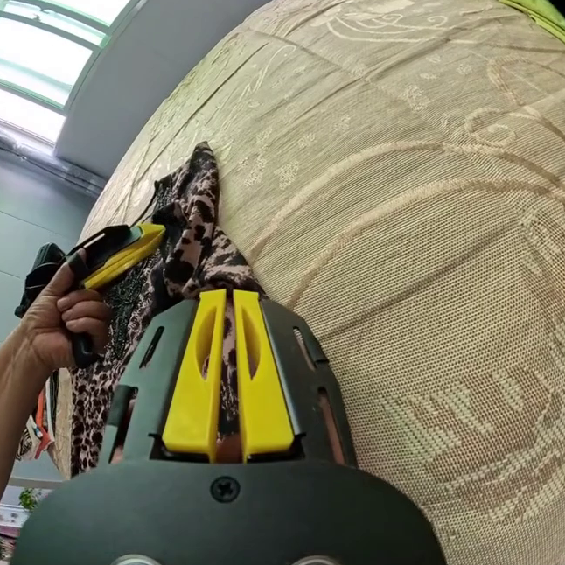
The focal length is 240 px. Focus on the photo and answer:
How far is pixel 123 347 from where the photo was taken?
34.0 centimetres

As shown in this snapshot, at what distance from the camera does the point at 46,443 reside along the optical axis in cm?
52.6

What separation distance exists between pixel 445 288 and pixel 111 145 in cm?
260.0

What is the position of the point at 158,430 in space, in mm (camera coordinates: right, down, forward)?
(-32, 40, 52)

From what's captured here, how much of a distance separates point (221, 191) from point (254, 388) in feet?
0.961

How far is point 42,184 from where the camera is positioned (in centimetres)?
162.2

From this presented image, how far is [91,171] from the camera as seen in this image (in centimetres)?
186.4

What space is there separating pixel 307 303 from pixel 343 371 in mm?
55

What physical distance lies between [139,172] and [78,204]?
7.155ft

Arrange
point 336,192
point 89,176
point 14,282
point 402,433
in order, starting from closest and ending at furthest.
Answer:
point 402,433 → point 336,192 → point 14,282 → point 89,176

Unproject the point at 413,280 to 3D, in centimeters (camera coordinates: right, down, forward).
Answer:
(8.0, -0.3, 14.0)

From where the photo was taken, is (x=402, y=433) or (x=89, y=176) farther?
(x=89, y=176)

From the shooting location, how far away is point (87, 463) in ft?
0.953

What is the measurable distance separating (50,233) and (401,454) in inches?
110.51

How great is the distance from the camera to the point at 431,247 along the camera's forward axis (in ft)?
0.457

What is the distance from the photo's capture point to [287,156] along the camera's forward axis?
256 mm

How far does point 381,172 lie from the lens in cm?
18.0

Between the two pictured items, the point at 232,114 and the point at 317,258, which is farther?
the point at 232,114

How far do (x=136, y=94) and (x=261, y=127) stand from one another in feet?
6.548

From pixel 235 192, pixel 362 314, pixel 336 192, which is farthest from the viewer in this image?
pixel 235 192

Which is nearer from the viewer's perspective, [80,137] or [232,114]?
[232,114]

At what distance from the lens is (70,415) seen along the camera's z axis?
45.0 cm

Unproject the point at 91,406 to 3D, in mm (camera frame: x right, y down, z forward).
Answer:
(-361, 238, 331)
